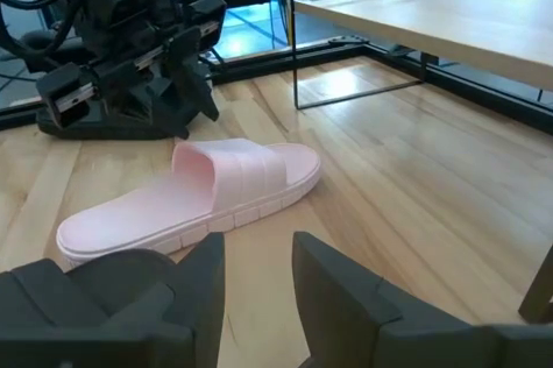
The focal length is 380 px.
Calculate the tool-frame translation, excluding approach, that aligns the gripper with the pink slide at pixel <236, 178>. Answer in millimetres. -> Go 3 mm to the left and 58 mm down.
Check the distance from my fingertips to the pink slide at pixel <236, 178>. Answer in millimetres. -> I'd put it at 214 mm.
